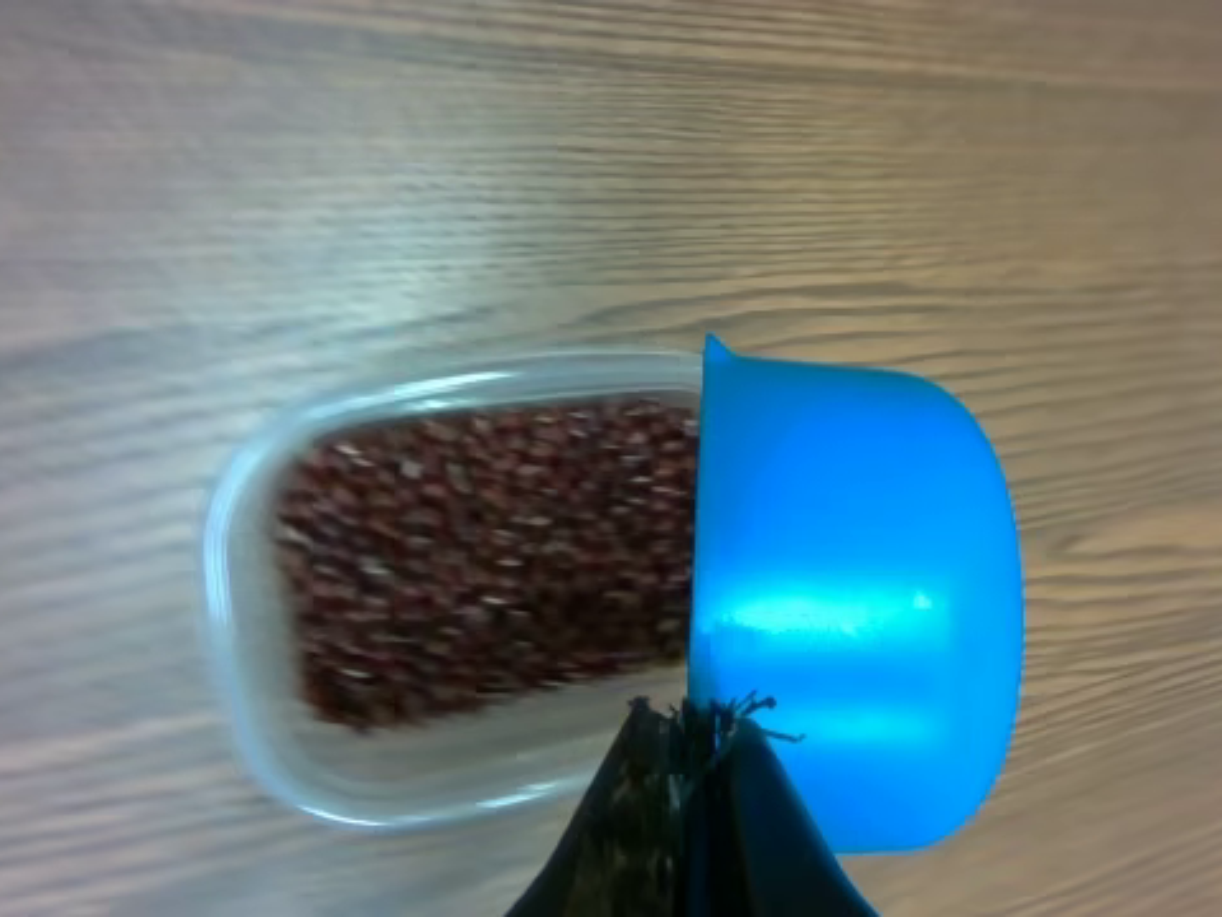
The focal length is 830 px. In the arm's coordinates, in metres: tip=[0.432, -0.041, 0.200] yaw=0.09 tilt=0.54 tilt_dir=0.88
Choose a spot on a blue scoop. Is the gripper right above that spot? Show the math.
Blue scoop: at (859, 551)
Where the gripper would land: (497, 540)
Offset right in the picture ≈ 0.023 m
Offset up in the picture ≈ 0.022 m
Picture right, in the arm's axes = (cos(yaw), sin(yaw)) = (cos(0.09), sin(0.09)) = (0.996, 0.090)
Picture up, in the arm's axes = (-sin(yaw), cos(yaw)) = (-0.090, 0.996)
Move = offset right * picture right + offset up * picture up = 0.023 * (0.996, 0.090) + 0.022 * (-0.090, 0.996) = (0.021, 0.024) m
New position = tip + move = (0.432, -0.041) + (0.021, 0.024) = (0.453, -0.017) m
Distance to move = sqrt(0.021^2 + 0.024^2) = 0.032 m
Lined up (within 0.02 m)? 0.032 >= 0.02, so no
